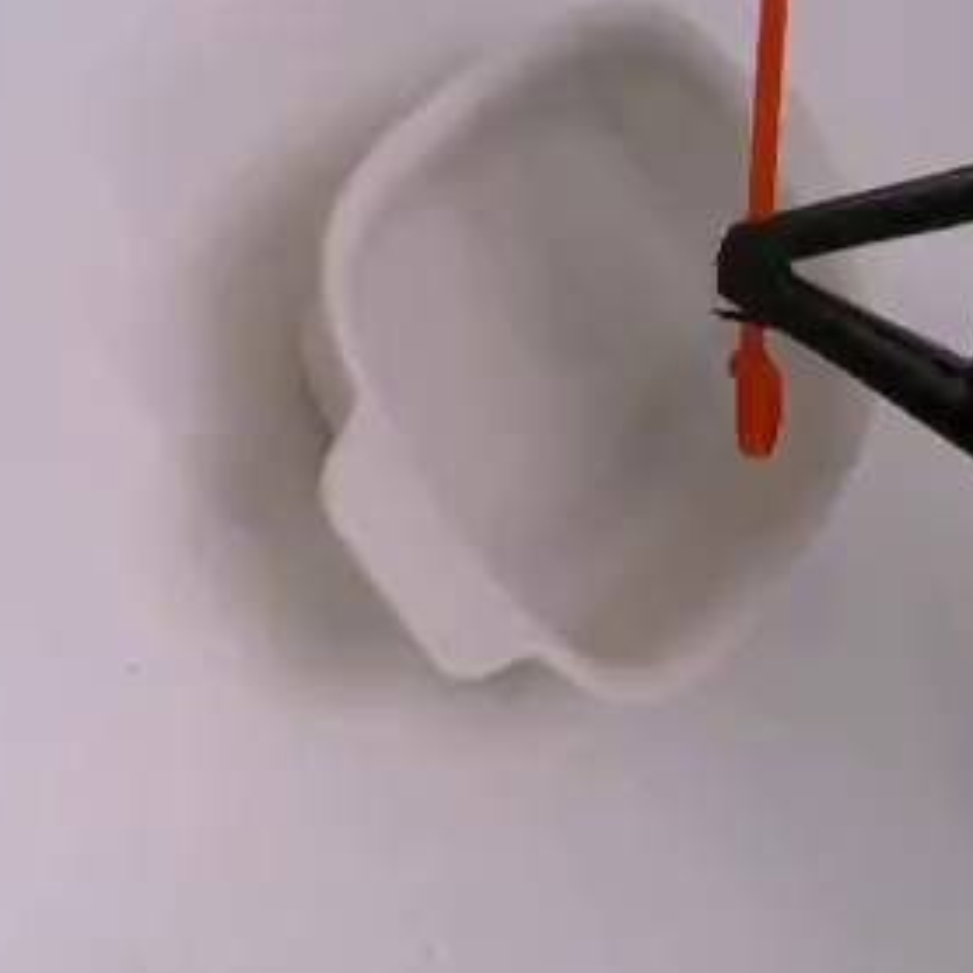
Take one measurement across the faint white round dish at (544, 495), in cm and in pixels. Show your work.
Real size ~ 15.4 cm
Edges: (451, 77), (685, 684)
Size in the image = sqrt((685 - 451)**2 + (684 - 77)**2) = 651 px
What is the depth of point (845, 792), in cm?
41.7
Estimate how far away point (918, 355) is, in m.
0.299
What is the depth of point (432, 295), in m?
0.351
